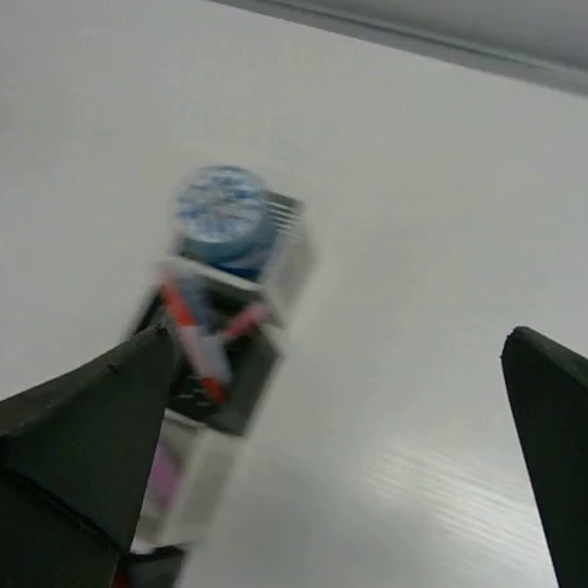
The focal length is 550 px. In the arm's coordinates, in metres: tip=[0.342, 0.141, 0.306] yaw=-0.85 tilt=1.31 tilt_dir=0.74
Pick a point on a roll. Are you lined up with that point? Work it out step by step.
Roll: pixel (223, 211)
Where the gripper would land if lowered straight down: (374, 460)
Offset right in the picture ≈ -0.094 m
Offset up in the picture ≈ 0.148 m
Picture right, in the arm's axes = (cos(yaw), sin(yaw)) = (cos(-0.85), sin(-0.85)) = (0.660, -0.751)
Picture up, in the arm's axes = (-sin(yaw), cos(yaw)) = (0.751, 0.660)
Move = offset right × picture right + offset up × picture up = -0.094 × (0.660, -0.751) + 0.148 × (0.751, 0.660) = (0.049, 0.168) m
Target = tip + move = (0.342, 0.141) + (0.049, 0.168) = (0.391, 0.309) m
Length of the move = √(0.049² + 0.168²) = 0.175 m
Lined up (within 0.02 m)? 0.175 ≥ 0.02, so no
